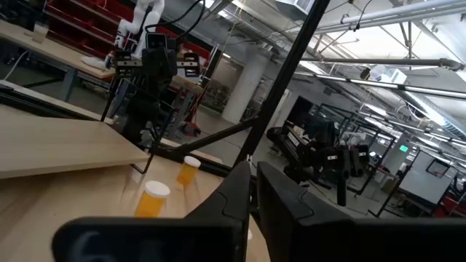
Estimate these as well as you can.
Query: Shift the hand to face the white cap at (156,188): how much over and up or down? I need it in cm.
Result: Left 14.9 cm and down 17.8 cm.
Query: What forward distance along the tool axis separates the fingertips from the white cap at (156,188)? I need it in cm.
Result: 25.9 cm.
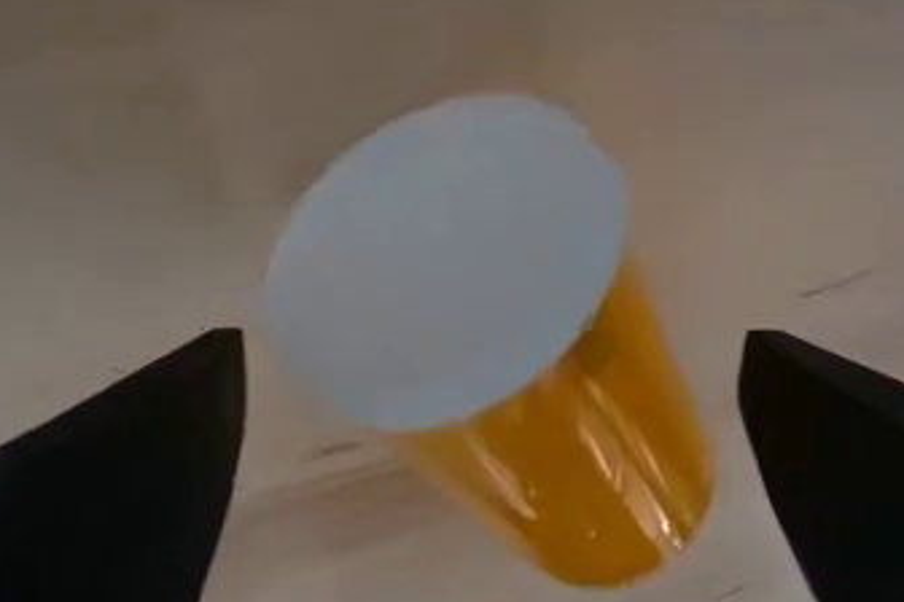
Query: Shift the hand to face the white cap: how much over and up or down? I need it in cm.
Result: Left 0.8 cm and up 1.7 cm.
